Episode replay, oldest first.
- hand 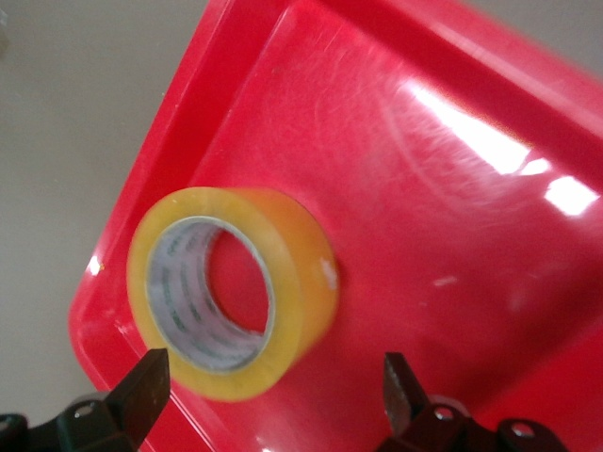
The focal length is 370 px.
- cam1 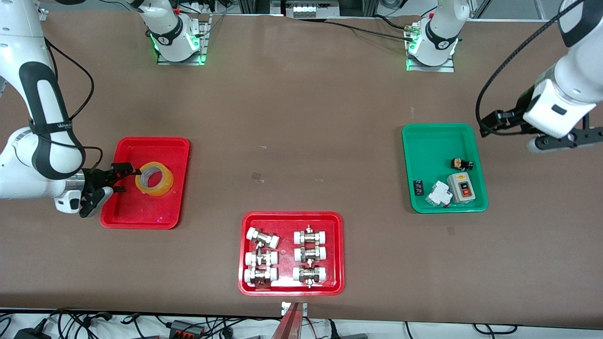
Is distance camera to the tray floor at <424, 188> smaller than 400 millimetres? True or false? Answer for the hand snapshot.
True
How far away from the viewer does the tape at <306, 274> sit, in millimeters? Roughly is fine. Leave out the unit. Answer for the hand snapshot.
172
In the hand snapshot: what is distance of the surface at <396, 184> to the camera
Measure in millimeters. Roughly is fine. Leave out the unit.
189
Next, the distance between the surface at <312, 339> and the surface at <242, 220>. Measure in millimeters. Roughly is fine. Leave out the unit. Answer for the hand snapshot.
73
